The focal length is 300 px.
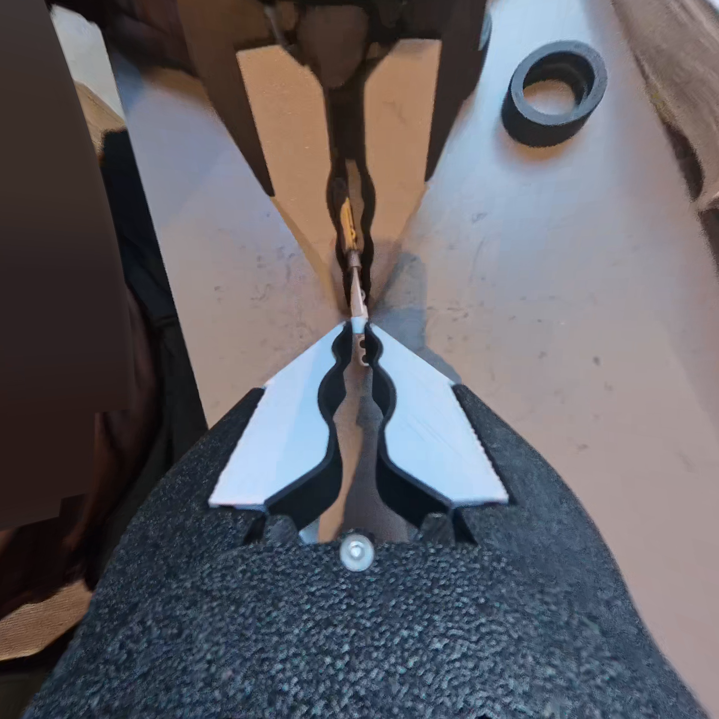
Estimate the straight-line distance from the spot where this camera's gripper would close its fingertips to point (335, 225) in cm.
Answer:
5.0

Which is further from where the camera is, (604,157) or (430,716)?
(604,157)

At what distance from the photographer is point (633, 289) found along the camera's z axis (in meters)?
0.147

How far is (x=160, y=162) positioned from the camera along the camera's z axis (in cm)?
19.3

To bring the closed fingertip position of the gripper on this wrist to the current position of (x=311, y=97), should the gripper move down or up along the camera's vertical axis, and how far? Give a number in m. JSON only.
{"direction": "up", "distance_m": 0.074}

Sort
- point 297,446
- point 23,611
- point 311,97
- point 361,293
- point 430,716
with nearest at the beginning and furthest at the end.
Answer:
1. point 430,716
2. point 297,446
3. point 311,97
4. point 361,293
5. point 23,611

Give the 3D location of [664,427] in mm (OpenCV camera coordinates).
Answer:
(143, 32, 142)

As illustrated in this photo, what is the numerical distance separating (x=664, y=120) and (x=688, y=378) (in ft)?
0.414

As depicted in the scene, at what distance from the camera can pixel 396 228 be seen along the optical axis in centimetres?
13.1

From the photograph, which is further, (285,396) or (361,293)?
(361,293)

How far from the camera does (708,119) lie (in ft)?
0.424

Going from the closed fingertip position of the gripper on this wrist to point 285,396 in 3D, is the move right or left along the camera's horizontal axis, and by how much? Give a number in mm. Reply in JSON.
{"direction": "left", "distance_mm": 22}

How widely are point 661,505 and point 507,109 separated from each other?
205mm

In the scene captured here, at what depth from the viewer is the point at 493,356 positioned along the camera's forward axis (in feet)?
0.513

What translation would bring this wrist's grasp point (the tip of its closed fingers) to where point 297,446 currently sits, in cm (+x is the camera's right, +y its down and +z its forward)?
(-1.5, 3.6, -7.7)

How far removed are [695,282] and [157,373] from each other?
0.372 meters

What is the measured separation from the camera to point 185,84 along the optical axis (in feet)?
0.632

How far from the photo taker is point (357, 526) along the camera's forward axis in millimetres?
164

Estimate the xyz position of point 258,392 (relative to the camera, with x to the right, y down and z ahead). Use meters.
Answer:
(-0.031, 0.010, 0.094)

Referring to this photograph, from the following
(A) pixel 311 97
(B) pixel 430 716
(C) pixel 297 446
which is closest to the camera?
(B) pixel 430 716

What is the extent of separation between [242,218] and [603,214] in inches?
7.71

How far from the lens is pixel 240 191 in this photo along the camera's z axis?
184 millimetres

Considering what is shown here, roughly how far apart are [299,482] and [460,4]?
144 millimetres

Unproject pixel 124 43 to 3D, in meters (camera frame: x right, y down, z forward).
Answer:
(-0.154, -0.207, 0.198)

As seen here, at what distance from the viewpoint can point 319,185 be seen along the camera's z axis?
118 mm

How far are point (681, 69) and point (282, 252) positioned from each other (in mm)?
204

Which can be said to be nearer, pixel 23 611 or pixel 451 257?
pixel 451 257
